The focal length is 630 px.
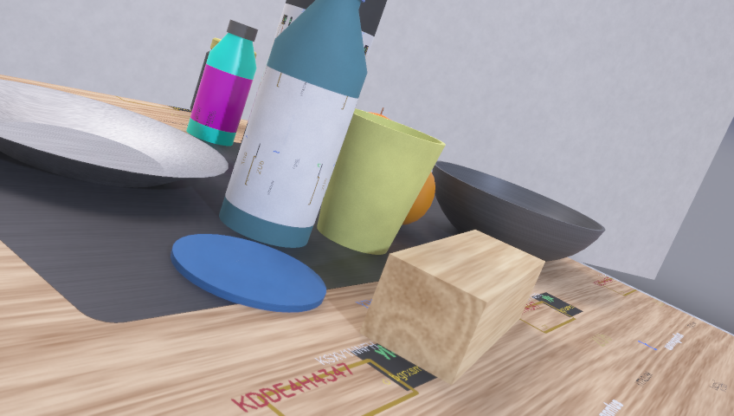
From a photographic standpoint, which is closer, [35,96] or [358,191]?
[358,191]

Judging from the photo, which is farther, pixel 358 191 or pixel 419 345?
pixel 358 191

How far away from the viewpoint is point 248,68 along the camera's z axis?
2.124ft

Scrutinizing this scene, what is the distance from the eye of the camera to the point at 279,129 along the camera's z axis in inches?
15.56

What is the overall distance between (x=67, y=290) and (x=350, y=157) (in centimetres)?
23.1

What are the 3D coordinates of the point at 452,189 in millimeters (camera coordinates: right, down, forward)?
(82, -18, 609)

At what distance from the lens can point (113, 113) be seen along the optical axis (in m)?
0.533

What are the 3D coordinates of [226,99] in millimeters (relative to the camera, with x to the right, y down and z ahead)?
(-144, -111, 646)

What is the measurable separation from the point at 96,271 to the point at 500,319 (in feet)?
0.714

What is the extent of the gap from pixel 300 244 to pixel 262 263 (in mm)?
67

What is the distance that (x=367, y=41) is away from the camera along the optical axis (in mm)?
575

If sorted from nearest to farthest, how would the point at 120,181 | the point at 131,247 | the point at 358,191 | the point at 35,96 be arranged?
the point at 131,247
the point at 120,181
the point at 358,191
the point at 35,96

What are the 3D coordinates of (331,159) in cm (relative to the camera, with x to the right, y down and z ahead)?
(-2.3, -3.2, 41.6)

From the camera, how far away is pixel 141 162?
18.69 inches

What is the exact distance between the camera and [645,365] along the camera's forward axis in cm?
45.2

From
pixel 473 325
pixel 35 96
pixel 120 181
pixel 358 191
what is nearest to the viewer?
pixel 473 325

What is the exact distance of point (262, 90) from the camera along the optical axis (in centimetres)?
40.4

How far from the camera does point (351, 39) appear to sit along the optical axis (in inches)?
15.61

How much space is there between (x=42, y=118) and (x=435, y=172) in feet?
1.168

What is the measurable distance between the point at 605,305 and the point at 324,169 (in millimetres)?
324

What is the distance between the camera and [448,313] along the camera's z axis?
0.307 m

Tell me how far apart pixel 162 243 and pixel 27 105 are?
224 mm

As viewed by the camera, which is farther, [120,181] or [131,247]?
[120,181]
